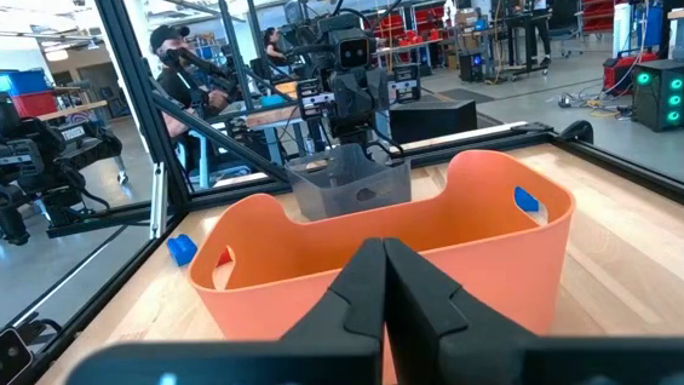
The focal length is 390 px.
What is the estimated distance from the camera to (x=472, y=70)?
570.2 cm

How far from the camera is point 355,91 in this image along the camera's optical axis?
559 mm

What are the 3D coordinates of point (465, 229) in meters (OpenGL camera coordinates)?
(0.131, -0.039, -0.408)

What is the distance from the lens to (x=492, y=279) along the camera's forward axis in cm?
25.4

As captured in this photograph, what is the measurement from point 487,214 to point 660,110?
3.55 meters

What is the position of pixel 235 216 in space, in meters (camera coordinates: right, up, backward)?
(-0.102, -0.023, -0.377)

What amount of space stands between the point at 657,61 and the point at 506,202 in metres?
3.78

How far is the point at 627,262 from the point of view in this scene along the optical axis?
36.5cm

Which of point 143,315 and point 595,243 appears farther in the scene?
point 143,315

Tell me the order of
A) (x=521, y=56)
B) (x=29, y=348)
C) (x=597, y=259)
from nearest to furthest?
1. (x=597, y=259)
2. (x=29, y=348)
3. (x=521, y=56)

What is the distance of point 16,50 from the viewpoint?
4319 mm

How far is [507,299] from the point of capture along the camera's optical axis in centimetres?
26.3

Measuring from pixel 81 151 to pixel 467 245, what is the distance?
0.80m

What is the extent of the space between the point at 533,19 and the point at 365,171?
556.1 centimetres

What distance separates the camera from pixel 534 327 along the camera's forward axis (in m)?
0.28

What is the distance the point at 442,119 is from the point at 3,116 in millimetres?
2300

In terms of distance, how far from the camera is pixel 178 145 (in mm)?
808

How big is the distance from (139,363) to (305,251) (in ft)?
1.28

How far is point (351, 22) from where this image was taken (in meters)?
0.61

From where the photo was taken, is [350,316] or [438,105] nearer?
[350,316]

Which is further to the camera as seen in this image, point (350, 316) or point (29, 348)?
point (29, 348)

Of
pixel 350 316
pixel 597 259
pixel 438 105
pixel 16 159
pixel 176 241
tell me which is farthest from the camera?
pixel 438 105

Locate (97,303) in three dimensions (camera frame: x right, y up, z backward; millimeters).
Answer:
(-312, -141, -500)
